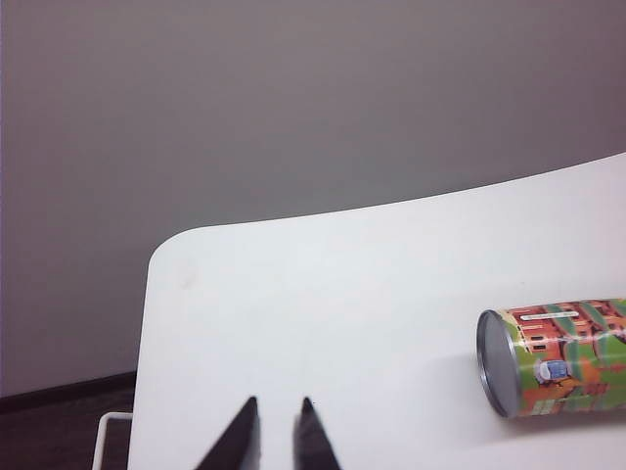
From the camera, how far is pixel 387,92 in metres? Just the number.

0.792

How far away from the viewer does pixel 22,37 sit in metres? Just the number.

0.640

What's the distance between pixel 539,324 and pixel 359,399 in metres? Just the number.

0.128

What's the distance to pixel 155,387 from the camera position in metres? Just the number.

0.331

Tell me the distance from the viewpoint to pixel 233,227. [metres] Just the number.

0.483

